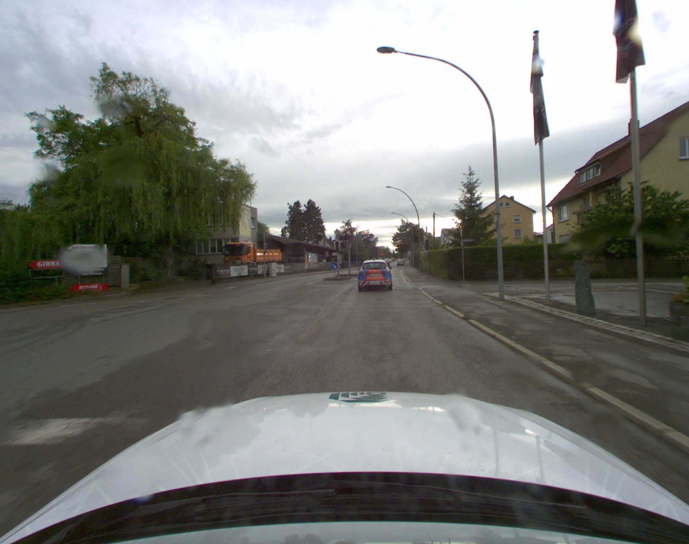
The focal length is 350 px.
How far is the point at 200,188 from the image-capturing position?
23.6 meters

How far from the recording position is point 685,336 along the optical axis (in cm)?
559

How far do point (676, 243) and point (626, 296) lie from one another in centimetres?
1467

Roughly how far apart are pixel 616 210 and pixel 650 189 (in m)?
2.94

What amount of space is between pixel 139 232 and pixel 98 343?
1930 centimetres

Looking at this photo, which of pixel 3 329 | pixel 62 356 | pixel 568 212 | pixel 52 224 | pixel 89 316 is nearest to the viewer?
pixel 62 356

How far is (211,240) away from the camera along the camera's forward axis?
1602 inches

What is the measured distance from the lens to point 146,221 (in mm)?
21754

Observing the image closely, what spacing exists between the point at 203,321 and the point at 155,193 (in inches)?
632

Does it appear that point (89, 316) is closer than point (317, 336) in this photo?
No

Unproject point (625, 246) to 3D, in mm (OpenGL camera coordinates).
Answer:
(16110, 1480, -19580)

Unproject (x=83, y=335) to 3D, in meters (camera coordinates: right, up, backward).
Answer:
(-5.57, -1.34, -7.71)

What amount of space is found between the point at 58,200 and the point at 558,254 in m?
30.6

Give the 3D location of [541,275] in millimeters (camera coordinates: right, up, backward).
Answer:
(11690, -174, -20457)

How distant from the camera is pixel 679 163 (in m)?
22.1

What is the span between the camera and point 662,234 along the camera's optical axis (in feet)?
60.7

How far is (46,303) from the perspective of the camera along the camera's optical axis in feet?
63.1

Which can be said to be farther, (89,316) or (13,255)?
(13,255)

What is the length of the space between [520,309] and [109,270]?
75.7ft

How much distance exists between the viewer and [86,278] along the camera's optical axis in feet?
70.8

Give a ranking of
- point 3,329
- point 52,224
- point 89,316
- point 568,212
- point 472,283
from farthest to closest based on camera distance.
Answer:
point 568,212 > point 52,224 > point 472,283 > point 89,316 > point 3,329

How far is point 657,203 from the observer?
19.7 meters
